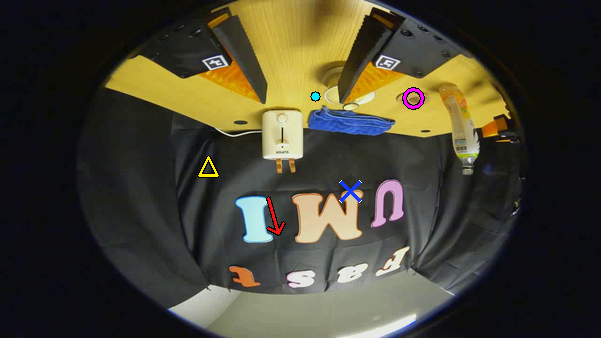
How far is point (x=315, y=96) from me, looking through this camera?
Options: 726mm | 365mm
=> 365mm
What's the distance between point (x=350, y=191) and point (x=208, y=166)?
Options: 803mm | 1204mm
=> 803mm
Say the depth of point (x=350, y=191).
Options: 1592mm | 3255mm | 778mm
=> 778mm
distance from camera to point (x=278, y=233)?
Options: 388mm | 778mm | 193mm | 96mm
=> 778mm
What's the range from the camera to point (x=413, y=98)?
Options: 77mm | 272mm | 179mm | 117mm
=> 272mm
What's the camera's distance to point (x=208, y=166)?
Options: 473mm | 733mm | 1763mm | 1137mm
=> 733mm
